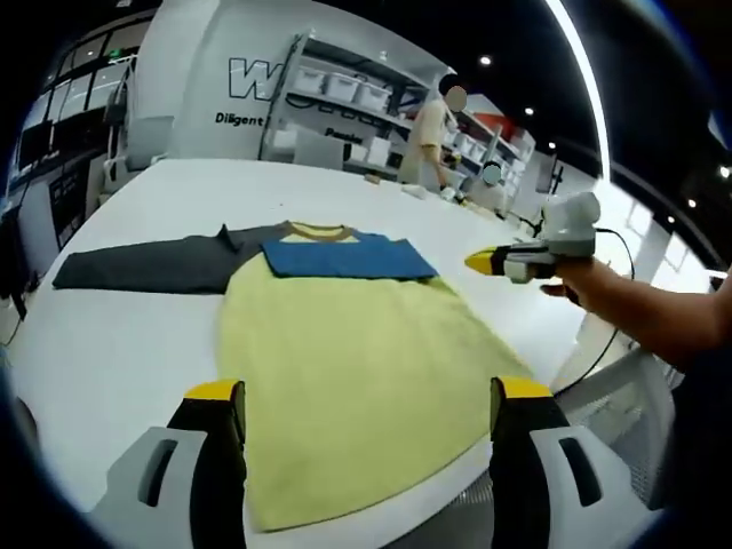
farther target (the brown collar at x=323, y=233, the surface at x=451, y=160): The surface at x=451, y=160.
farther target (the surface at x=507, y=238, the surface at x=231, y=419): The surface at x=507, y=238.
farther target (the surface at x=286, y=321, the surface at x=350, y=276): The surface at x=350, y=276.
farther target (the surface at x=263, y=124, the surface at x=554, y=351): The surface at x=263, y=124.
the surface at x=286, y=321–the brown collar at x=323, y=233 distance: 23.4 centimetres.
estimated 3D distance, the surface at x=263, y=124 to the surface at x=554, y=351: 280.4 centimetres.
